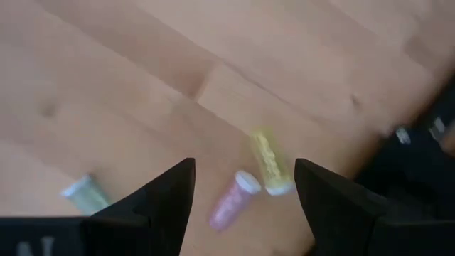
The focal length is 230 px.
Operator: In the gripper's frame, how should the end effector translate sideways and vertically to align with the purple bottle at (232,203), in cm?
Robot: It's 0.5 cm left and 10.5 cm down.
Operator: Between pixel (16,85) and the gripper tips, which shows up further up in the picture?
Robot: In the picture, pixel (16,85) appears further up.
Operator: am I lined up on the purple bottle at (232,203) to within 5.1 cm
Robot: No
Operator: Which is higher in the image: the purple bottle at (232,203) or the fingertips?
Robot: In the image, the fingertips appear higher than the purple bottle at (232,203).
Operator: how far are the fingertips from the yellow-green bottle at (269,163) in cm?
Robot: The yellow-green bottle at (269,163) is 13.4 cm away.
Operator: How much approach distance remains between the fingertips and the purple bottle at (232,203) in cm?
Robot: Around 10.7 cm forward.
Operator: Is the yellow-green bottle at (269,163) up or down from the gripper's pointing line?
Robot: It's down.
